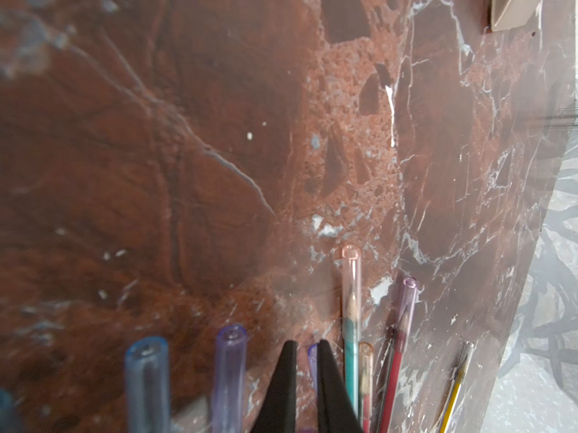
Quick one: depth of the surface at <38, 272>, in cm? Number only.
5.6
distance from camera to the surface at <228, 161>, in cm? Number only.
7.5
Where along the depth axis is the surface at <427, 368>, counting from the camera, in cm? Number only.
21.7
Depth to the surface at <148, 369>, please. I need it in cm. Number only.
6.9
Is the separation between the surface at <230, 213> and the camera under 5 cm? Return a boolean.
False
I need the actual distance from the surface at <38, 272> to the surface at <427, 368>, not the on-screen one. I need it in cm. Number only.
27.1
